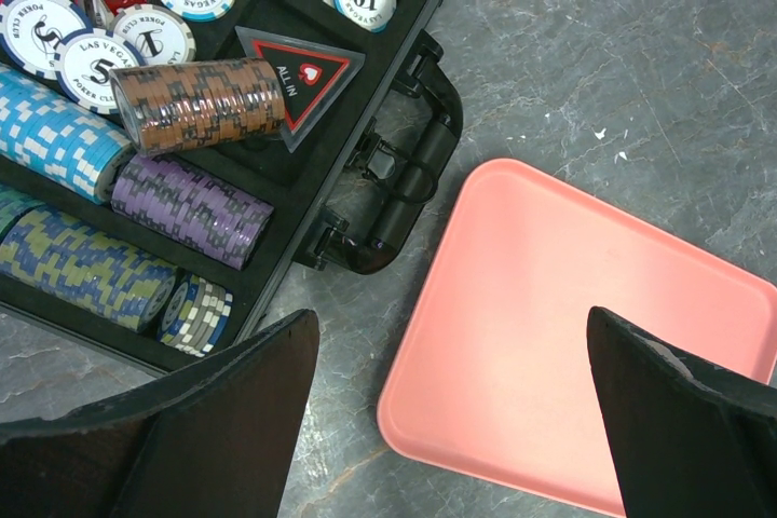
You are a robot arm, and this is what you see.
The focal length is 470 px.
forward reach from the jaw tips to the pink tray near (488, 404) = 5.5 cm.
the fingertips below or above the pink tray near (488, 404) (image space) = Above.
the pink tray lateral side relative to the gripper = Right.
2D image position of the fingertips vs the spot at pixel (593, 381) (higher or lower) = Higher.
